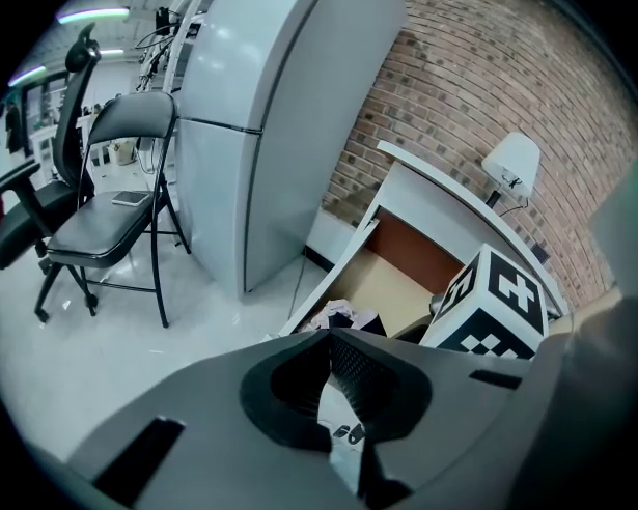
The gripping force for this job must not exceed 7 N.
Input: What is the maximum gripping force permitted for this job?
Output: 7 N
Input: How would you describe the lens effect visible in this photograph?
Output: The image has strong wide-angle distortion with dark, curved corners.
Input: Given the spot at pixel (x=278, y=178) and the grey cabinet at pixel (x=261, y=126), return the one farther from the camera.
Output: The spot at pixel (x=278, y=178).
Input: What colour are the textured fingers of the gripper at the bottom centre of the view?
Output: Black
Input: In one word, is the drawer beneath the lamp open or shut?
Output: Open
